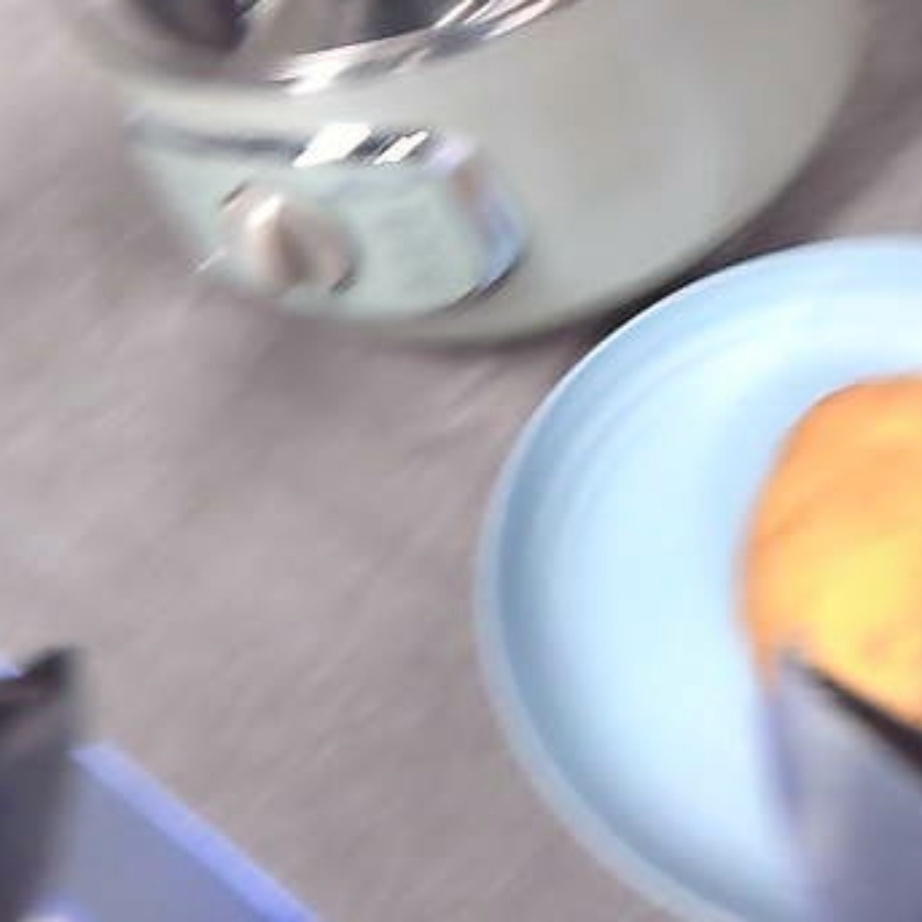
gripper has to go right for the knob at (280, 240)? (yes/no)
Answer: No.
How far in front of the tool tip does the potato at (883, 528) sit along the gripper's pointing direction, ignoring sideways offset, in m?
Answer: 0.132 m forward.
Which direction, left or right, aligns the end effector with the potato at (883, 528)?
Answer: Right, that's it.
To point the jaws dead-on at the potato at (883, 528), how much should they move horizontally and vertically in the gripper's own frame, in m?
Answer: Move the gripper 0.103 m right and 0.044 m down.
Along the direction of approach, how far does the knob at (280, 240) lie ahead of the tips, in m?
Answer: Something like 0.222 m.
